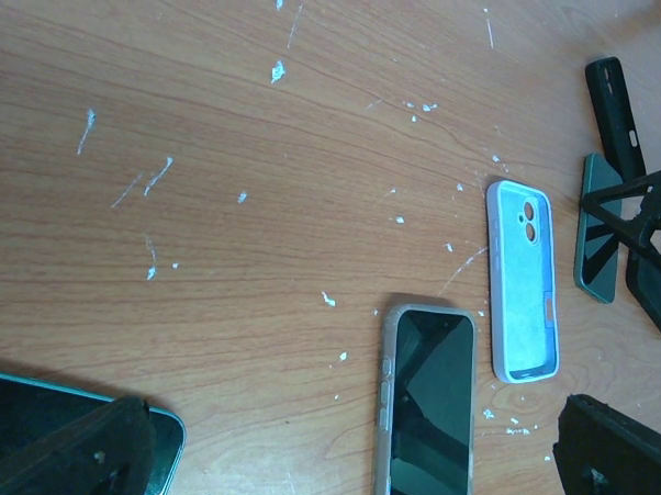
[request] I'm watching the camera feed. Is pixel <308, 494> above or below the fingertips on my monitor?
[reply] below
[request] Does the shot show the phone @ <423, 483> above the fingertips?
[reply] no
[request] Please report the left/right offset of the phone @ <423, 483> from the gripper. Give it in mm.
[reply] right by 41 mm
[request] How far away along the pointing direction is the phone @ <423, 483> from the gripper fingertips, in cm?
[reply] 10.1 cm
